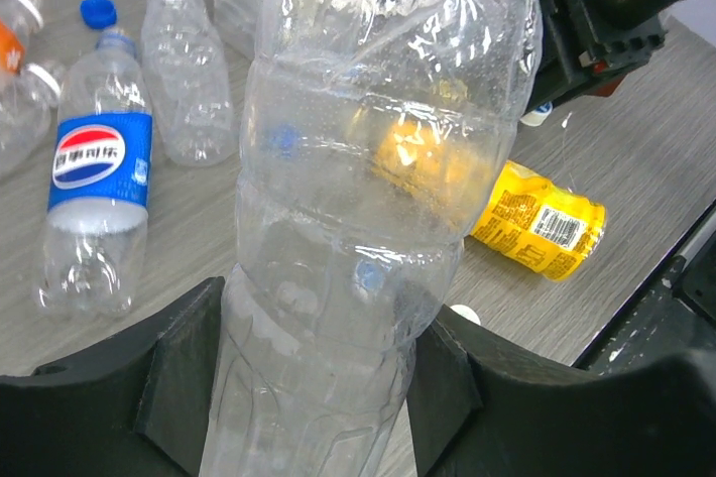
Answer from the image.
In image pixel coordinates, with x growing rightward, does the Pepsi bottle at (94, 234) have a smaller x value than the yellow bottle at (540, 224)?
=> yes
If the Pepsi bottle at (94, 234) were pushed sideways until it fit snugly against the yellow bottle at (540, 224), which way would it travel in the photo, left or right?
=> right
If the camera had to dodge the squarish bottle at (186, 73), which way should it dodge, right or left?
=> right
